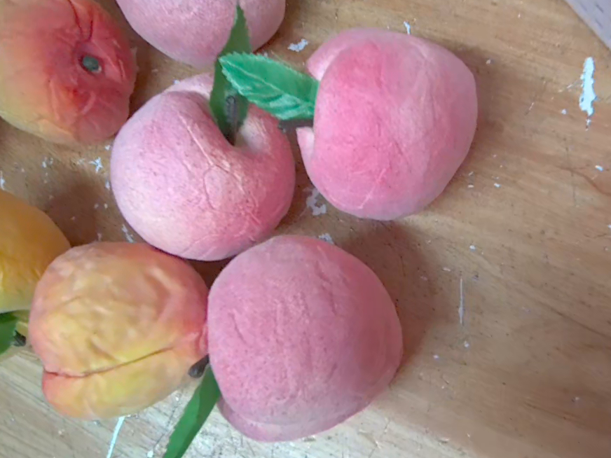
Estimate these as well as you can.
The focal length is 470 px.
Prompt: Tell me the distance from the viewpoint to point (234, 452).
a) 12.3 centimetres
b) 23.5 centimetres
Response: b

Prompt: Between point (234, 452) and point (2, 446), what's the distance?
a) 7.9 centimetres
b) 12.9 centimetres
Response: b

Prompt: Between point (2, 446) and point (541, 122), which is further from where the shot was taken?
a) point (2, 446)
b) point (541, 122)
Response: a

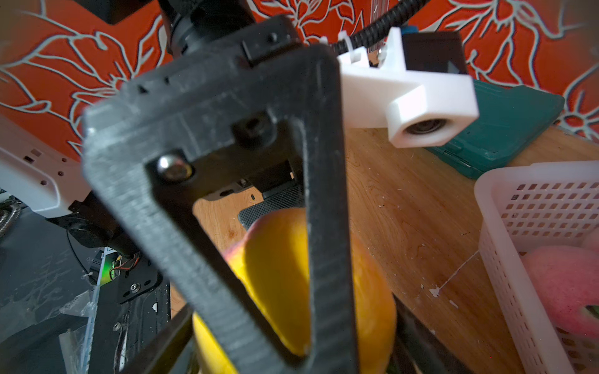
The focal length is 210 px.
Prompt: Tell me the distance from the viewpoint to point (78, 123).
a) 325.0 centimetres
b) 172.5 centimetres
c) 91.5 centimetres
d) 48.6 centimetres
Response: d

Prompt: Between point (219, 351) and point (458, 226), what's the distance?
a) 36.3 centimetres
b) 23.7 centimetres
Response: a

Prompt: Between point (472, 16) and point (221, 60), which is further from where the shot was taken?
a) point (472, 16)
b) point (221, 60)
Response: a

